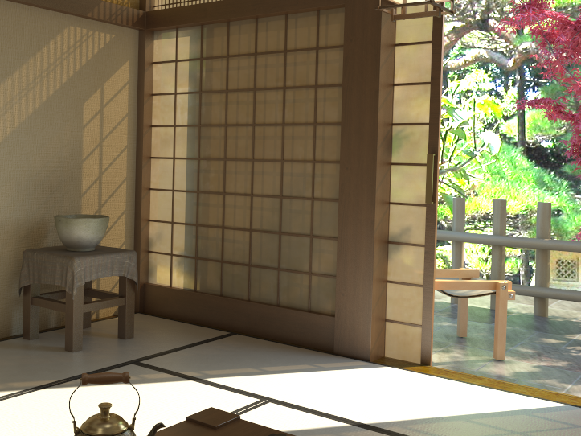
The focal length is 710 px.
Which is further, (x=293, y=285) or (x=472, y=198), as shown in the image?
(x=472, y=198)

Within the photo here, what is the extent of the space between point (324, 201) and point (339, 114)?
0.58 m

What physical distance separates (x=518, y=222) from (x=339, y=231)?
6126mm

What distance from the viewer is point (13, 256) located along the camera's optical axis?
471 cm

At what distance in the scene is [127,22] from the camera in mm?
5302

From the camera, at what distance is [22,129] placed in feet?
15.4

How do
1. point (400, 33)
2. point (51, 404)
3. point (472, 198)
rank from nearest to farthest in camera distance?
1. point (51, 404)
2. point (400, 33)
3. point (472, 198)

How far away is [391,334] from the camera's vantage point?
462 centimetres

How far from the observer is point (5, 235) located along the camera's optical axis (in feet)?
15.2

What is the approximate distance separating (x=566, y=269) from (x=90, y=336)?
713cm

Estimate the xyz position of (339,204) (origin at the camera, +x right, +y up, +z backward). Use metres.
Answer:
(0.31, 0.09, -4.55)

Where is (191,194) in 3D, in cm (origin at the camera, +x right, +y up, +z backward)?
(-75, 18, -538)

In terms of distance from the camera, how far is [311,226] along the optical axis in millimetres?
4787

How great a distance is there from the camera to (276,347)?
15.4 feet

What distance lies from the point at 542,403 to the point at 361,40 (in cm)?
231

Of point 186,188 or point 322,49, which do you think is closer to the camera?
point 322,49

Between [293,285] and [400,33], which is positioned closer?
[400,33]

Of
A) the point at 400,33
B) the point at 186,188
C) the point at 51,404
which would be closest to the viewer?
the point at 51,404

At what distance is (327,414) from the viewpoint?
3.50m

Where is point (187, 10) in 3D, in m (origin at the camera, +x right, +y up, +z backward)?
(-0.76, 1.54, -5.21)

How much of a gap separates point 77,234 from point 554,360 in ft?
11.0

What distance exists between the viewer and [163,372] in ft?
13.3

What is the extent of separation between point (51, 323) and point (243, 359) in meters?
1.54
